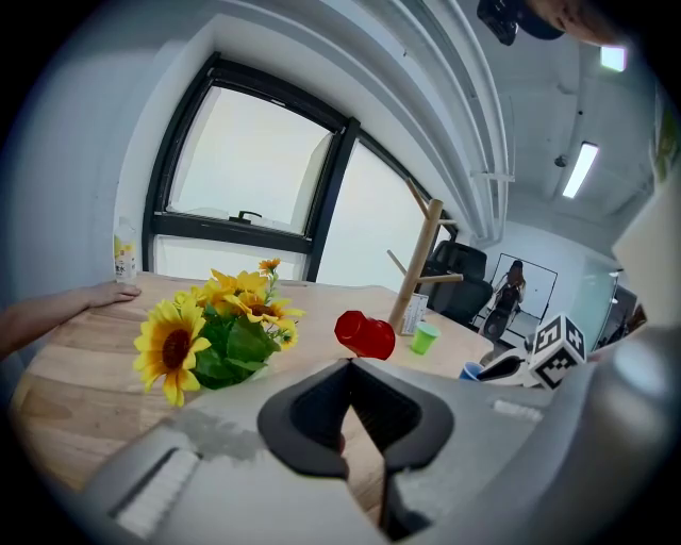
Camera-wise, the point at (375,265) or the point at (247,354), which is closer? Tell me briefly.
It's the point at (247,354).
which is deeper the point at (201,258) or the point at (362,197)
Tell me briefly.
My answer is the point at (362,197).
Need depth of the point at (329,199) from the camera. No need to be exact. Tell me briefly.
Roughly 36 inches.
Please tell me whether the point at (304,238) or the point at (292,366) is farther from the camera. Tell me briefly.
The point at (304,238) is further.
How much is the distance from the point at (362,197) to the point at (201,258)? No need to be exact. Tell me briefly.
Roughly 45 inches in a straight line.
